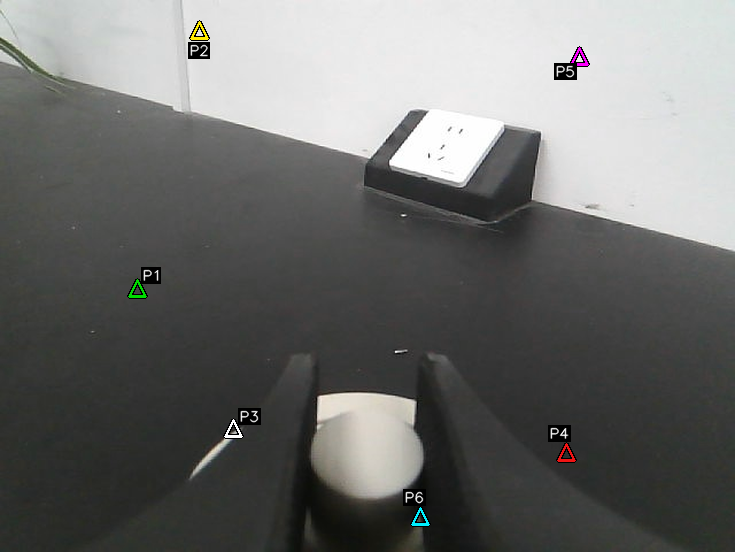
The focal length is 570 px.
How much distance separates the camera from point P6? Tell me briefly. In camera coordinates, point P6 has a depth of 0.099 meters.
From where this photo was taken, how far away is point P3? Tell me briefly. The z-distance from the camera to point P3 is 0.262 meters.
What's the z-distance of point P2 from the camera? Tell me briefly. The camera is separated from point P2 by 0.823 meters.
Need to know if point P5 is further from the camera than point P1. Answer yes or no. Yes.
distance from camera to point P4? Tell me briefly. The camera sees point P4 at a depth of 0.256 meters.
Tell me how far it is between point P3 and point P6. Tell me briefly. Measured in 3D, the distance from point P3 to point P6 is 0.181 meters.
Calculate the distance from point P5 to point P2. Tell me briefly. The real-world distance between point P5 and point P2 is approximately 0.556 meters.
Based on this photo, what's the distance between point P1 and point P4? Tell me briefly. A straight line from point P1 to point P4 would be 0.279 meters long.
